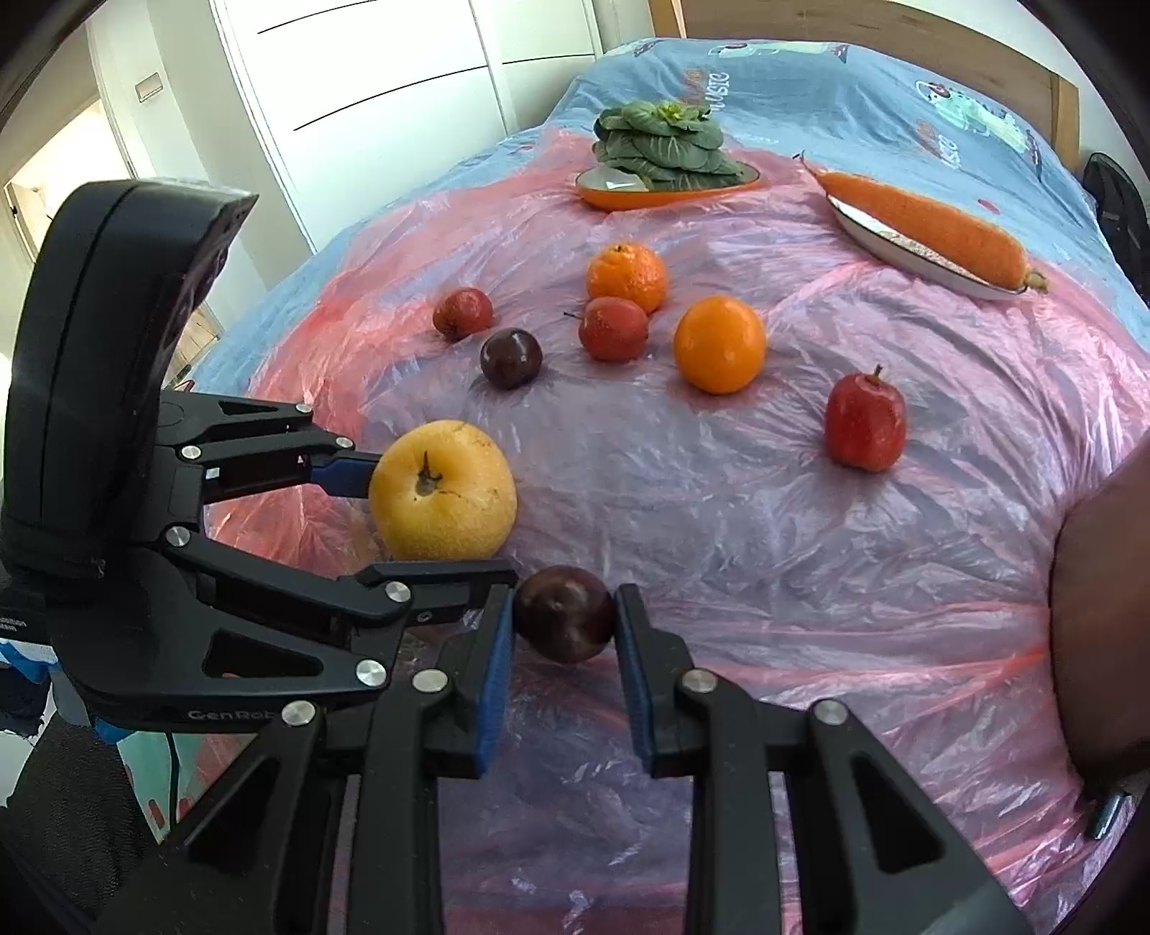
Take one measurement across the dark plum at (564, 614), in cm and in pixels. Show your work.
Real size ~ 2.7 cm
Edge pixels: (564, 565), (564, 664)
Size in pixels = 664 - 565 = 99 px
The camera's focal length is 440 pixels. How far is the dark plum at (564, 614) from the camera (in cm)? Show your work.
Distance from the camera = focal length * real size / size in pixels = 440 * 2.7 / 99 = 12.0 cm
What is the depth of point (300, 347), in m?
0.262
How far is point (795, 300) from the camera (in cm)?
18.9
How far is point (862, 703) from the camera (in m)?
0.090
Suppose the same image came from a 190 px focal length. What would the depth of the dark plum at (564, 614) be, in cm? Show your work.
Distance from the camera = focal length * real size / size in pixels = 190 * 2.7 / 99 = 5.2 cm
